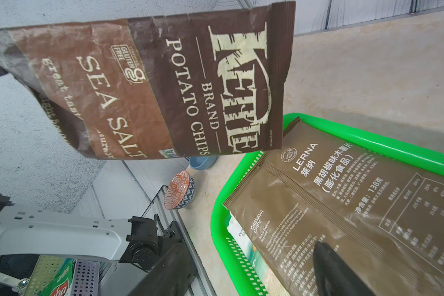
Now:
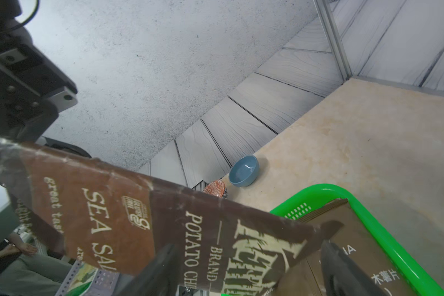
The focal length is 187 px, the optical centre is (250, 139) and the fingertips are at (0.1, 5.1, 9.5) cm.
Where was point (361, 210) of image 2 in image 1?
[312, 120]
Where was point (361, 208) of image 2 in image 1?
[312, 118]
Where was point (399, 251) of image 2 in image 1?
[349, 131]
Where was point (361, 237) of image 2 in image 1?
[318, 135]
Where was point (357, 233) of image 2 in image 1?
[315, 134]
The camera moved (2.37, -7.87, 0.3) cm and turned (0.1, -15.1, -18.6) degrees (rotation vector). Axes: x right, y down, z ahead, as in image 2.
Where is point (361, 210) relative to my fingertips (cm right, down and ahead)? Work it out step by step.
Match in image 1: (312, 120)
Lens distortion: small, but non-square pixels can throw off triangulation
Estimated depth ≈ 27.3 cm
Right of the camera ≈ 16.2 cm
Down from the camera ≈ 9.6 cm
Offset = (right, down, depth) − fingertips = (16.2, 9.6, 27.3) − (0.1, 5.1, 9.5) = (16.1, 4.5, 17.8) cm
Is that point where the fingertips would close? no
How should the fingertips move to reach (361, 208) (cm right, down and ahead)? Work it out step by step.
Match in image 1: (312, 118)
Lens distortion: small, but non-square pixels can throw off triangulation
Estimated depth ≈ 27.6 cm
Right of the camera ≈ 16.4 cm
Down from the camera ≈ 9.3 cm
Offset = (right, down, depth) − fingertips = (16.4, 9.3, 27.6) − (0.1, 5.1, 9.5) = (16.3, 4.2, 18.1) cm
Is that point where the fingertips would close? no
